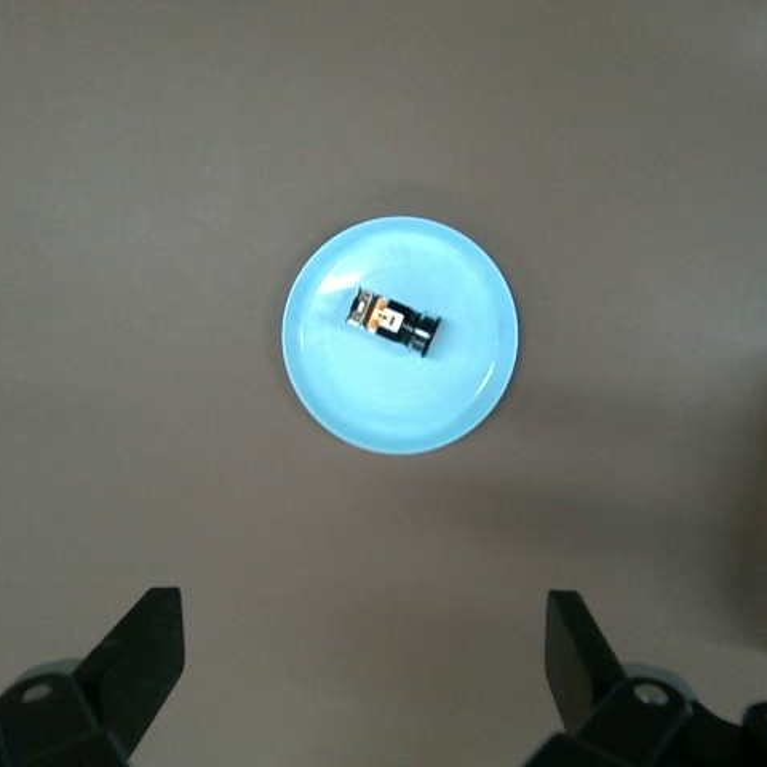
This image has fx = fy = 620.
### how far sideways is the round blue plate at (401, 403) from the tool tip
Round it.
Looks like 1 cm to the right.

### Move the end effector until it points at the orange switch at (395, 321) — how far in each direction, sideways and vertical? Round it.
0 cm to the right and 9 cm up should do it.

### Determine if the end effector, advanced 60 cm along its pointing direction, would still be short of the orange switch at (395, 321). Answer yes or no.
no

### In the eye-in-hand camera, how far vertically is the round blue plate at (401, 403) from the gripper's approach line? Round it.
Around 2 cm up, I think.

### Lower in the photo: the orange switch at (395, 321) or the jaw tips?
The jaw tips are lower in the photo.

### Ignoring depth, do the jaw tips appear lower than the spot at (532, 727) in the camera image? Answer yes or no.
No.

